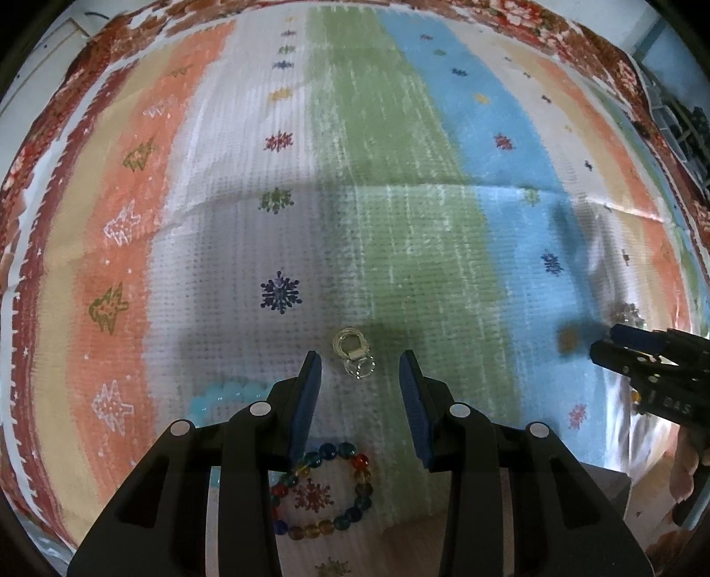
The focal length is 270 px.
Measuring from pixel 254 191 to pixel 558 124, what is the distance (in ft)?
1.187

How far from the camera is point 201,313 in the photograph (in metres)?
0.140

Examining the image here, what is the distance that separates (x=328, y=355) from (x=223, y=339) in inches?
2.37

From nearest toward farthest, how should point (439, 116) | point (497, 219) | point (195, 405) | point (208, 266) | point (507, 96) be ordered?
point (195, 405) → point (208, 266) → point (497, 219) → point (439, 116) → point (507, 96)

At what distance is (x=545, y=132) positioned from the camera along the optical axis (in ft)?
0.705

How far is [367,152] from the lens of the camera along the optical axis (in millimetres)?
177

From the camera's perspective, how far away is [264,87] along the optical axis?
0.621 ft

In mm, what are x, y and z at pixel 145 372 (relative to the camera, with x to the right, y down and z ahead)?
(-132, 49, 125)

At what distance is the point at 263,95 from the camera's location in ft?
0.611

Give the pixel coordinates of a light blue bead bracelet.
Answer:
[222, 395]

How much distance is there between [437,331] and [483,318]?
0.107 ft

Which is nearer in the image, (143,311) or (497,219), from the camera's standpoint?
(143,311)

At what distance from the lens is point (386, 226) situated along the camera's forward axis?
0.540ft

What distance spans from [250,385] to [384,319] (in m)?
0.083

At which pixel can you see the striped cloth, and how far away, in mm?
[377, 200], 168 mm

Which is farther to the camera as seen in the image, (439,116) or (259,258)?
(439,116)

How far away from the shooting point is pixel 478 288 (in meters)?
0.162

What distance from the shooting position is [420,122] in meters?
0.191

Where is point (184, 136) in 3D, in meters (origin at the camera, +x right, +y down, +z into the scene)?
(-0.150, -0.134, 0.169)

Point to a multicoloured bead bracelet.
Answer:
(324,488)
